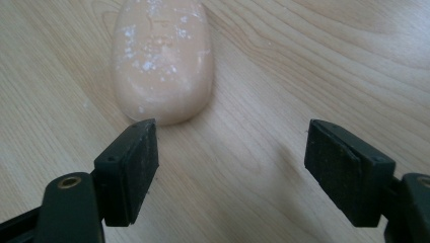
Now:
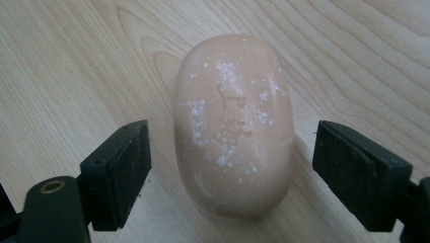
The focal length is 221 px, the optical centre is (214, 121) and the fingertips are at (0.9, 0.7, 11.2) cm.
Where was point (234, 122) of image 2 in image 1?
[158, 37]
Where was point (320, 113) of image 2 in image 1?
[241, 49]
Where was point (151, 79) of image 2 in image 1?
[99, 31]
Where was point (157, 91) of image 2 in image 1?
[104, 40]
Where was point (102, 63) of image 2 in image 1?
[55, 21]
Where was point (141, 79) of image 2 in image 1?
[90, 32]
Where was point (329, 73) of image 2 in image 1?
[247, 20]
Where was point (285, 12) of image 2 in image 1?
out of view
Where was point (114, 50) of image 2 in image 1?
[66, 11]
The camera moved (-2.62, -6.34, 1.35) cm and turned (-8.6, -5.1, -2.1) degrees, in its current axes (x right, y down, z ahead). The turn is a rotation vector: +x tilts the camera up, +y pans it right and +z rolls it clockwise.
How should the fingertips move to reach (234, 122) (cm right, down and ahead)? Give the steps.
Same point in image 1: (158, 37)
Lens distortion: small
With the camera's turn undone = (158, 37) rotated by (8.6, 5.1, 2.1) degrees = (179, -3)
Parallax in y = -3 - 122 = -125 px
Pixels from centre = -3 - 121 = -124 px
Depth = (focal length × move down - pixels from centre × move ahead) / parallax = (221 × (-6.34) - (-124) × 1.35) / (-125) = (-1401.14 - (-167.4)) / (-125) = -1233.74 / (-125) = 9.9 cm
Right of the camera = (x - centre x) × depth / focal length = (234 - 214) × 9.9 / 221 = 0.9 cm
Down from the camera = (y - centre y) × depth / focal length = (122 - 121) × 9.9 / 221 = 0.0 cm
From the fingertips = (right, down, depth) - fingertips = (0.9, 0.0, 9.9) - (0.9, 0.7, 11.2) = (0.0, -0.7, -1.3) cm
If I closed now, would that point be between the fingertips? yes
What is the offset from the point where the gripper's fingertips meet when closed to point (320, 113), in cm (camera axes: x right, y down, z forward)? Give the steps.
Same point in image 1: (241, 49)
Lens distortion: small
With the camera's turn undone = (241, 49) rotated by (8.6, 5.1, 2.1) degrees = (267, 10)
Parallax in y = 10 - 113 = -103 px
Pixels from centre = 10 - 121 = -111 px
Depth = (focal length × move down - pixels from centre × move ahead) / parallax = (221 × (-6.34) - (-111) × 1.35) / (-103) = (-1401.14 - (-149.85)) / (-103) = -1251.29 / (-103) = 12.1 cm
Right of the camera = (x - centre x) × depth / focal length = (320 - 214) × 12.1 / 221 = 5.8 cm
Down from the camera = (y - centre y) × depth / focal length = (113 - 121) × 12.1 / 221 = -0.4 cm
From the fingertips = (right, down, depth) - fingertips = (5.8, -0.4, 12.1) - (0.9, 0.7, 11.2) = (4.9, -1.1, 0.9) cm
If I closed now, would that point be between the fingertips? maybe
